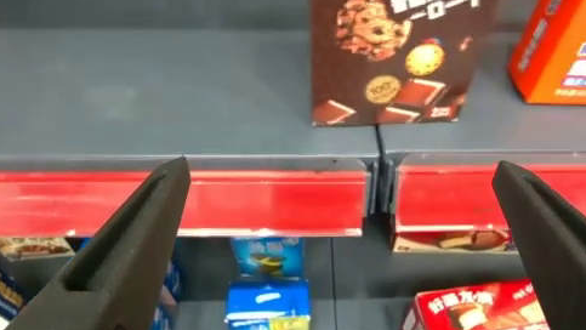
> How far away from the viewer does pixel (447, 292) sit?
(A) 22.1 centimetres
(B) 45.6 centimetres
(B)
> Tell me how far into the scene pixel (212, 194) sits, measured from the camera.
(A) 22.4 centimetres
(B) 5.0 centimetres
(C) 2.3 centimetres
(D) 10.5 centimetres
(A)
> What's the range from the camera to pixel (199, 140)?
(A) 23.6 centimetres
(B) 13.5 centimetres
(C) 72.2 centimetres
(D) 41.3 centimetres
(A)
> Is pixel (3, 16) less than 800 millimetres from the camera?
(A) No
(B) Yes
(B)
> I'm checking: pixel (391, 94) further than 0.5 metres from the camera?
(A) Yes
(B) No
(B)
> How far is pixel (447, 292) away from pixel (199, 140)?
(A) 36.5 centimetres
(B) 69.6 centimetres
(A)
